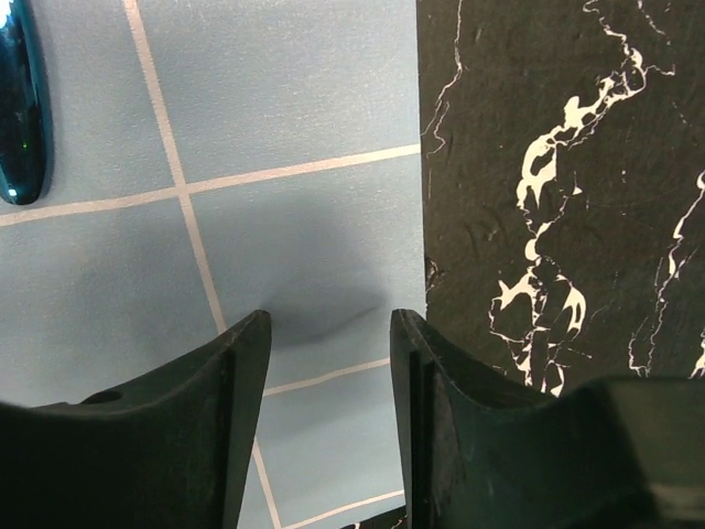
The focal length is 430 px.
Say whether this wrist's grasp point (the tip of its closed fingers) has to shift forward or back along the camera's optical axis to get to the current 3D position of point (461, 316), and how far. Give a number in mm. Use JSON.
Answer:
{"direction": "forward", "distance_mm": 29}

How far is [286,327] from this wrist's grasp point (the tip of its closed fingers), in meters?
0.018

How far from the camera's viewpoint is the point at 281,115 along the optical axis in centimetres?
12.5

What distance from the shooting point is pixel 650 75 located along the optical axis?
15.7 cm

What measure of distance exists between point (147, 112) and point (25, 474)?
0.100 m

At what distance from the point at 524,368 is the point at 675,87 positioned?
0.426 ft

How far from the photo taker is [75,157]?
0.114 m

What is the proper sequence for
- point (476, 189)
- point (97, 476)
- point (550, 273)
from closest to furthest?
point (97, 476), point (476, 189), point (550, 273)

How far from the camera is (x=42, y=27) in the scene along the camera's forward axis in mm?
102

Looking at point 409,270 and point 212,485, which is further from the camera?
point 409,270

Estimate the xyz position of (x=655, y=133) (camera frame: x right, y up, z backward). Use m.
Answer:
(0.119, 0.053, -0.169)

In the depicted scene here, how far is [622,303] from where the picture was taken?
0.674 ft

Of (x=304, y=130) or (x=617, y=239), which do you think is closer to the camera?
(x=304, y=130)

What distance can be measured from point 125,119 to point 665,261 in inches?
9.00

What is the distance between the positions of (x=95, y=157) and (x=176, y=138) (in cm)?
2.2

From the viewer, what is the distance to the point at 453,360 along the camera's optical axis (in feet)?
0.312

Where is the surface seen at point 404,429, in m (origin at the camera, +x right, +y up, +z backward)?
(0.014, -0.044, -0.117)

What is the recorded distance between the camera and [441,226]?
158mm

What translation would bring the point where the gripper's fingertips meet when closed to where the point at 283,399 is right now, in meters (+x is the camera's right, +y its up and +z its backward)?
(-0.019, -0.034, -0.020)

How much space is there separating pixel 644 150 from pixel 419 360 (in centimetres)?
14.3

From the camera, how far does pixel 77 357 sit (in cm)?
13.8

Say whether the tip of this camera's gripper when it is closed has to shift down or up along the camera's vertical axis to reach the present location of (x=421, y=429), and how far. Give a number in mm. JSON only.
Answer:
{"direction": "down", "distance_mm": 18}

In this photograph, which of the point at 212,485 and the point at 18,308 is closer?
the point at 212,485

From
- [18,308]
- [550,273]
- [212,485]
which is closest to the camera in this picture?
[212,485]

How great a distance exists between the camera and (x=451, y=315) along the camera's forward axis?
177 millimetres

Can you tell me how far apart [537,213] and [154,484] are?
155 millimetres

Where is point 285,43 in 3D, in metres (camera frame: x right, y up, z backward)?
(-0.018, 0.062, -0.118)
